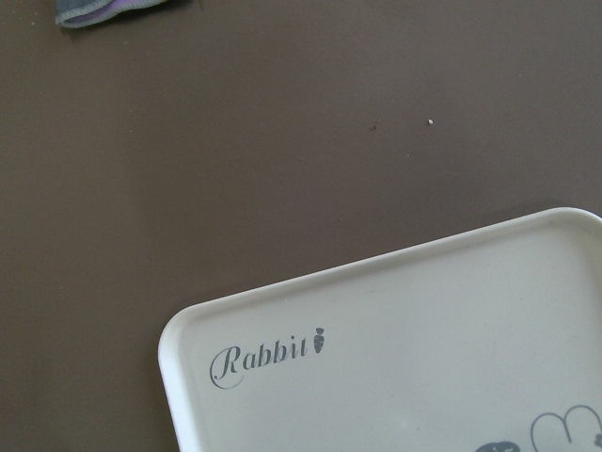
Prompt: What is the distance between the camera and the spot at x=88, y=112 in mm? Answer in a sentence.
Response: I'd estimate 338 millimeters.

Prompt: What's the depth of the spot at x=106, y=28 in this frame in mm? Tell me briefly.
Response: Depth: 339 millimeters.

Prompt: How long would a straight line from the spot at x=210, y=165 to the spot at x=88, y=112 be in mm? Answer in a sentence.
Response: I'd say 109 millimeters.

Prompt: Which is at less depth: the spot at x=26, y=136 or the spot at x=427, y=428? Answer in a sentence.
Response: The nearer one is the spot at x=427, y=428.

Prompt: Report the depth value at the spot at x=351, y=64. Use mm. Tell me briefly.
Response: 304 millimeters.

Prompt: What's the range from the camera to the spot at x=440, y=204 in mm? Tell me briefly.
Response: 289 millimeters, roughly.

